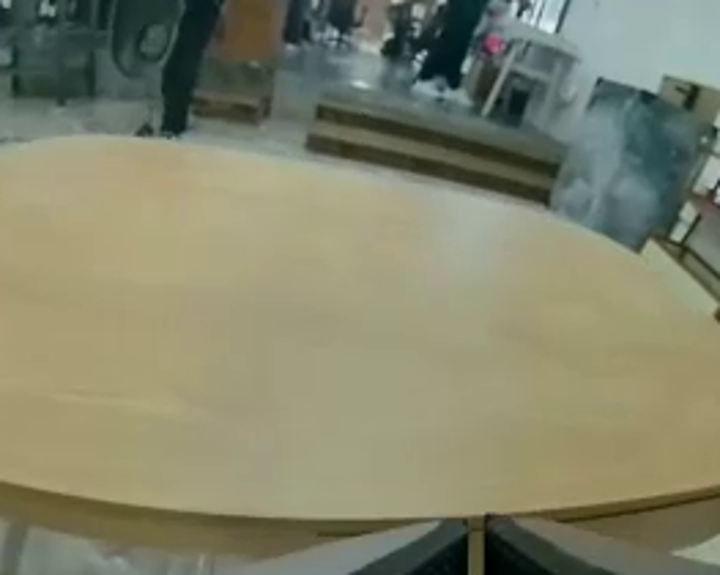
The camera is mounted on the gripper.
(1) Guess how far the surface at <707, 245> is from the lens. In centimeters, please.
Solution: 155 cm
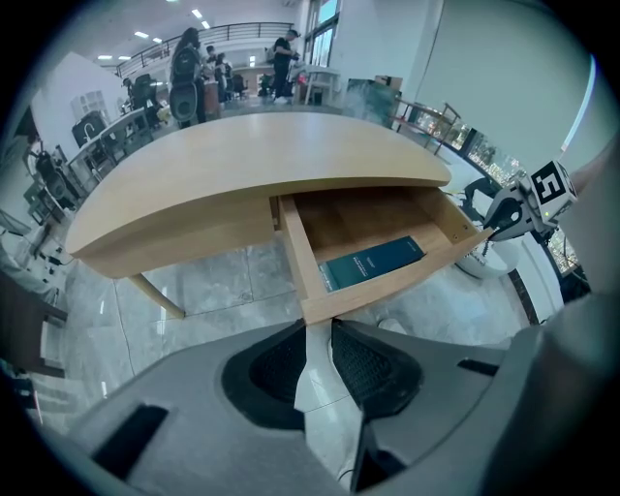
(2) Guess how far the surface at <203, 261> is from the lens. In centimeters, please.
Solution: 53 cm
